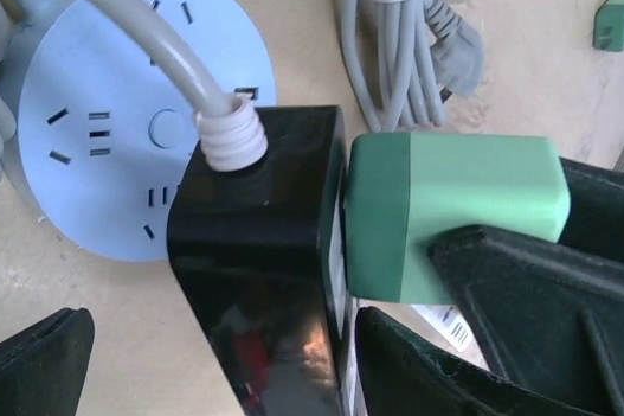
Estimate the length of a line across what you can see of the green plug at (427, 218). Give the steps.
Physical size ≈ 4.5 cm
Opposite edges: (346, 218), (566, 218)
Apparent size = 566 - 346 = 220 px
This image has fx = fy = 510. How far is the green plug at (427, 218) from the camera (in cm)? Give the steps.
Distance = focal length · physical size / apparent size = 510 · 4.5 / 220 = 10.4 cm
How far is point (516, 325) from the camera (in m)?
0.119
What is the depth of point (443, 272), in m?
0.113
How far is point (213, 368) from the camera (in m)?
0.302
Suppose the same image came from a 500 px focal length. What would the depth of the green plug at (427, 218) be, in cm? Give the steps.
Distance = focal length · physical size / apparent size = 500 · 4.5 / 220 = 10.2 cm
